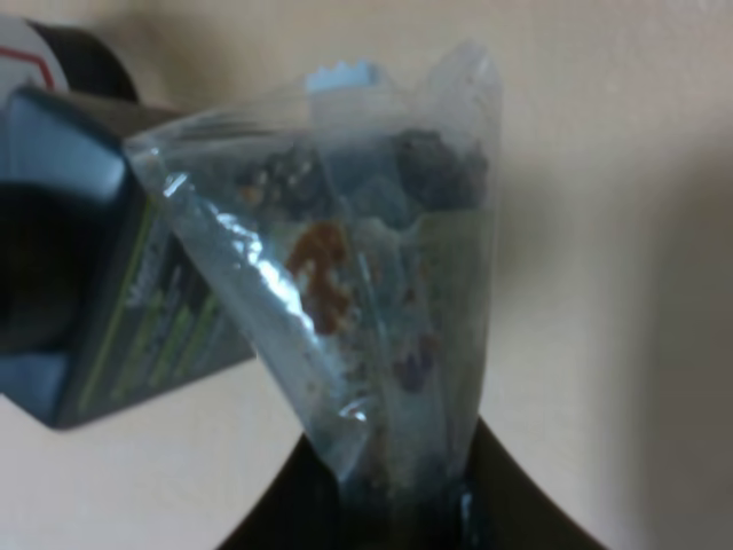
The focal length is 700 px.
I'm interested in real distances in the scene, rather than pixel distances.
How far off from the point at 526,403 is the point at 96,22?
7.25 inches

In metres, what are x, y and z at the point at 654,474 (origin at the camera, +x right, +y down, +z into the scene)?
(0.076, 0.053, 0.188)

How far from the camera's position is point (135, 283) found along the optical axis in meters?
0.136

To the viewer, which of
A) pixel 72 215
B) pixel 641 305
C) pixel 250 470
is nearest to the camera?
pixel 72 215

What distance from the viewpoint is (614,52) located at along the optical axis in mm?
181

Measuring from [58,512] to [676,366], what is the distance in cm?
22.2

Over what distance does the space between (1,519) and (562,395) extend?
0.222 m

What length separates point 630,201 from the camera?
7.22 inches

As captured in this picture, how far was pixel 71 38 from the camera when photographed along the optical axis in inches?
8.39

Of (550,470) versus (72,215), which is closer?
(72,215)

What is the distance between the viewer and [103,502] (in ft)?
0.838

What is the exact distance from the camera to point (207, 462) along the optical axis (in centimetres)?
23.8

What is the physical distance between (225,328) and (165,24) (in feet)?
0.371

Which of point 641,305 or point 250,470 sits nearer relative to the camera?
point 641,305

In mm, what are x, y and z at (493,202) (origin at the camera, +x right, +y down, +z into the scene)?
(34, -20, 192)

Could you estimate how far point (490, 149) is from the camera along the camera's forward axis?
191 mm

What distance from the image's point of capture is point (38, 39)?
197 mm

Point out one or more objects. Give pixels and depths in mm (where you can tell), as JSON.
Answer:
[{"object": "packet", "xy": [356, 311]}, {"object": "bottle", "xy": [80, 264], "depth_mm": 131}]
